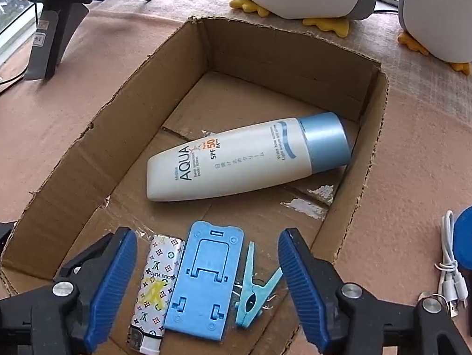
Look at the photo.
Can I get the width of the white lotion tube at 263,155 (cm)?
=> It measures about 4 centimetres.
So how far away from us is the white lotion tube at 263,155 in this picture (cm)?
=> Approximately 18 centimetres.
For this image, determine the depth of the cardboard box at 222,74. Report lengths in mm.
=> About 266 millimetres.
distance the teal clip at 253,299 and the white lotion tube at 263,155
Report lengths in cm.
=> Somewhere around 9 centimetres.
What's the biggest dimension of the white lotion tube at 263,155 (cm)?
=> I make the white lotion tube at 263,155 about 14 centimetres.
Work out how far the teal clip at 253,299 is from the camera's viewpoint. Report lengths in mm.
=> I'd estimate 158 millimetres.
